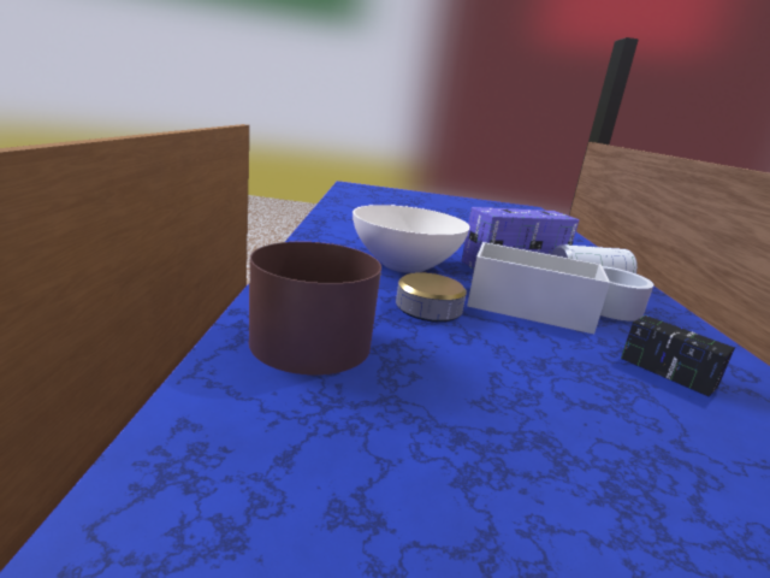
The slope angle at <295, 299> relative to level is 90°.
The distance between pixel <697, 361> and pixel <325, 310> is 379 mm.
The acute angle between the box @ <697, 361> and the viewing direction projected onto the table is 46°.
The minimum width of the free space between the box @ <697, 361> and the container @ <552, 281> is 48 mm.
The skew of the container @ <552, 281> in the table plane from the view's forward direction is 76°.
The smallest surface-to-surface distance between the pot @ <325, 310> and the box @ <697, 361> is 285 mm.
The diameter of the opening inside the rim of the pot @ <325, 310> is 120 mm.
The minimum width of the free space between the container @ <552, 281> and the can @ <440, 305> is 17 mm.
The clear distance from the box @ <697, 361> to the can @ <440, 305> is 185 mm.
